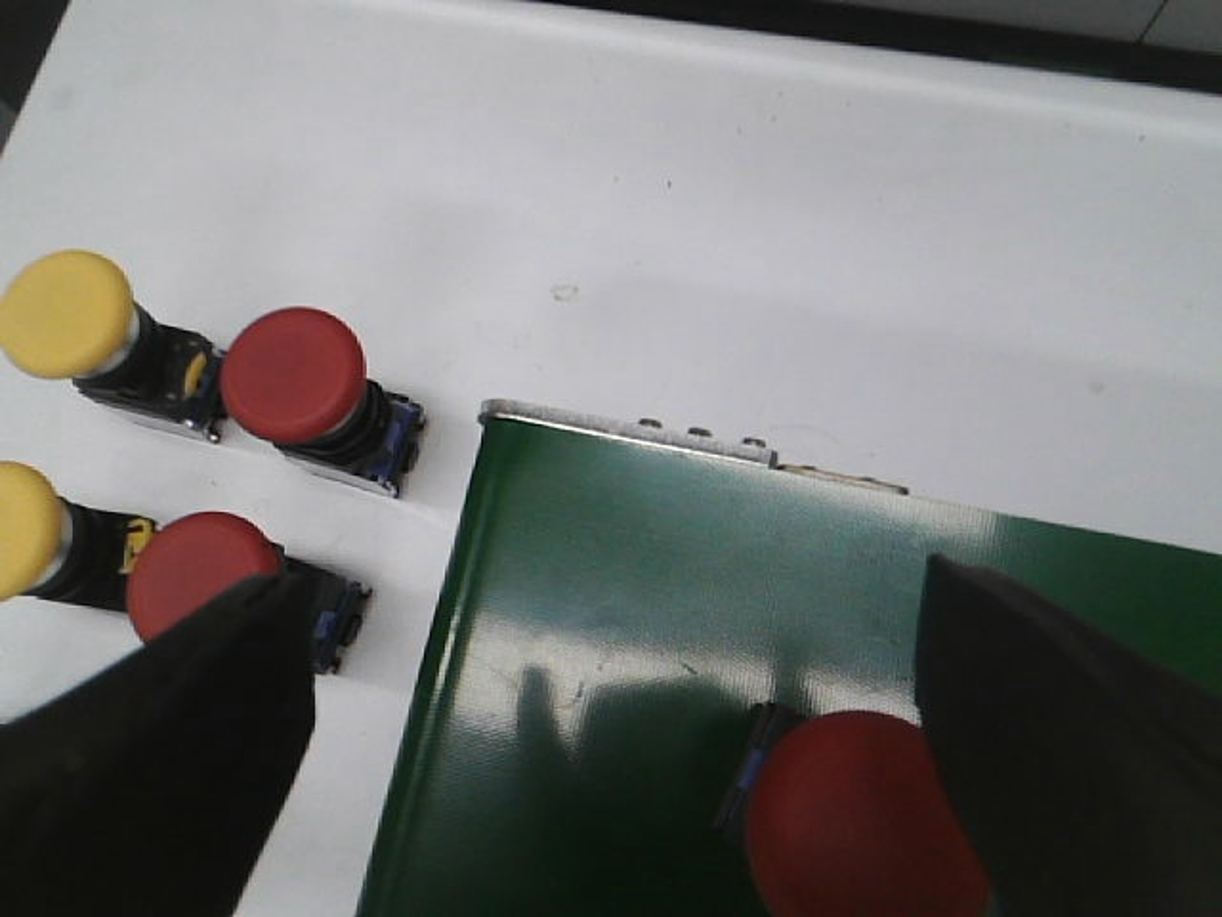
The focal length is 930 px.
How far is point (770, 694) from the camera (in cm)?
22.3
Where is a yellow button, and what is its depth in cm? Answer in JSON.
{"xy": [65, 310], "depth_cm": 25.8}
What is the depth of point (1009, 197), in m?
0.332
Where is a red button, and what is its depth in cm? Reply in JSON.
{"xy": [294, 367], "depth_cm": 24.8}
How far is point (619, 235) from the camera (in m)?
0.338
